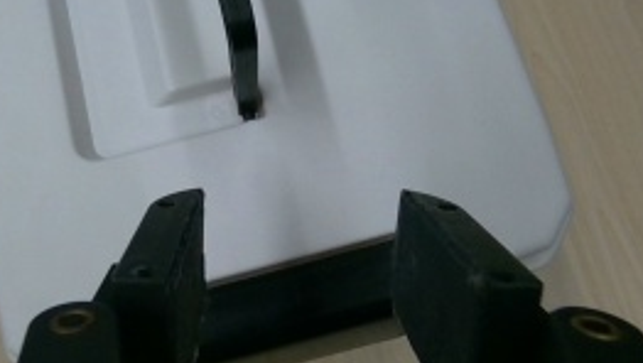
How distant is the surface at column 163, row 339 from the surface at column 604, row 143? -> Just about 31.9 centimetres.
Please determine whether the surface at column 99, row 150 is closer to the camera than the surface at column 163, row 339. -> No
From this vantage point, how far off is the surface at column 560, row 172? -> Looks like 16.8 centimetres.
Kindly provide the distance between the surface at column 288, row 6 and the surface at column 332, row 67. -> Roughly 2.6 centimetres.
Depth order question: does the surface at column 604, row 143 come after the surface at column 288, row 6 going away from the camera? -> Yes
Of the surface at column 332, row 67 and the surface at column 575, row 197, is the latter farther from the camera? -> Yes
